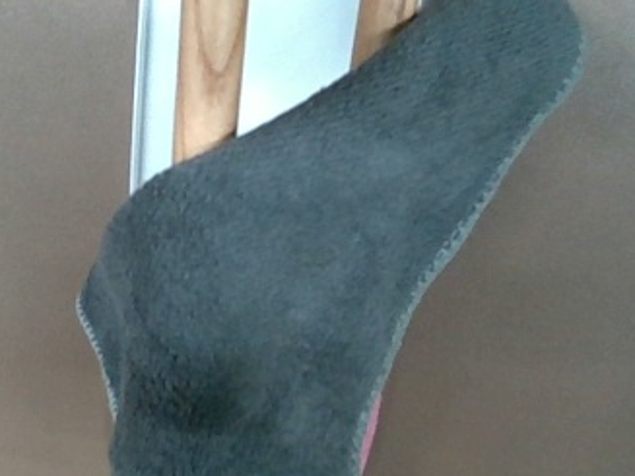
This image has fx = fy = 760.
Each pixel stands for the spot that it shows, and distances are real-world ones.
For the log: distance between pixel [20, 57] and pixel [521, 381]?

25.5 cm

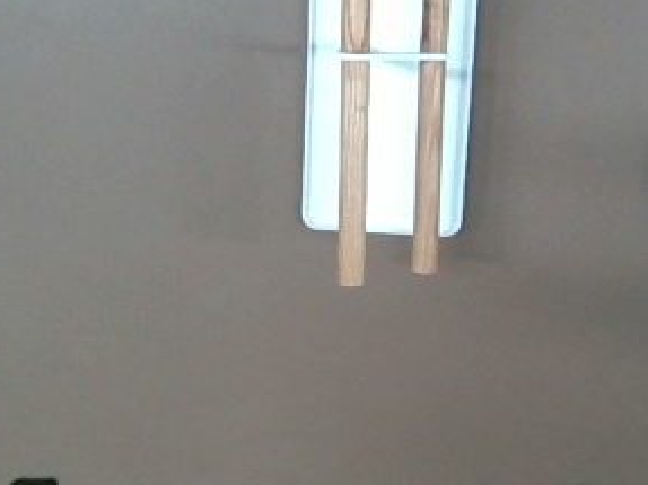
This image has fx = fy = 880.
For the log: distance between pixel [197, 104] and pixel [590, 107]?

25.8 cm

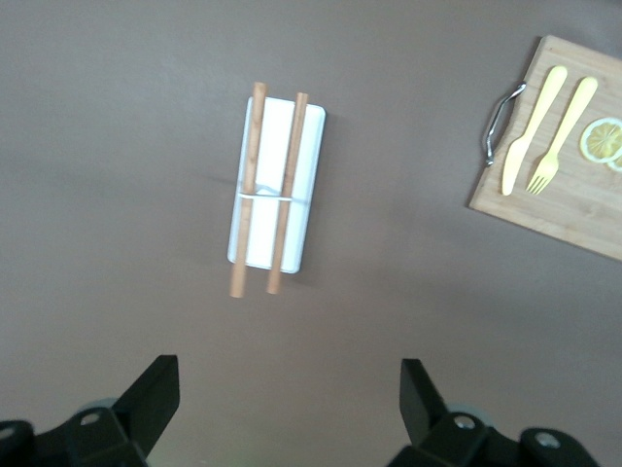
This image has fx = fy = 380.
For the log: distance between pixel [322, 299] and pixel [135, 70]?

42.0 cm

